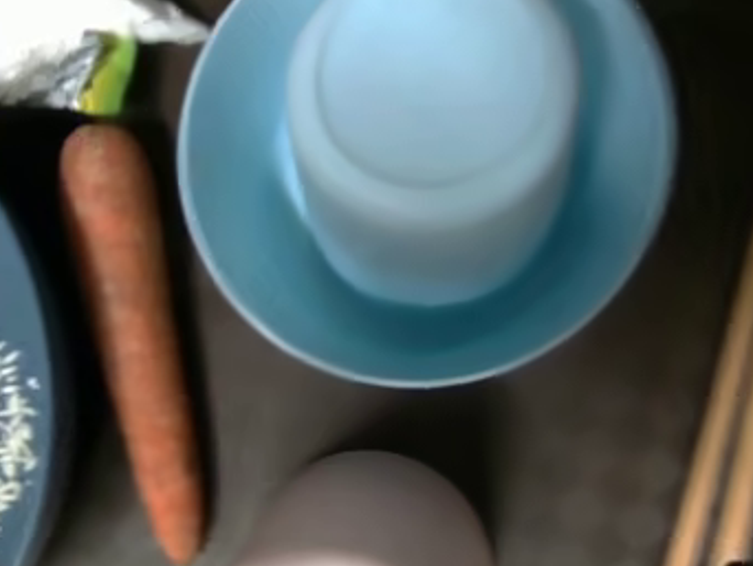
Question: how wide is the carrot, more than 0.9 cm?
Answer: yes

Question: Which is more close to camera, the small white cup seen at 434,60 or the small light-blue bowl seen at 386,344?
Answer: Of the small white cup seen at 434,60 and the small light-blue bowl seen at 386,344, the shallower in depth is the small white cup.

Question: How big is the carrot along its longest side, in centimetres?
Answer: The maximum extent of the carrot is roughly 12.9 cm.

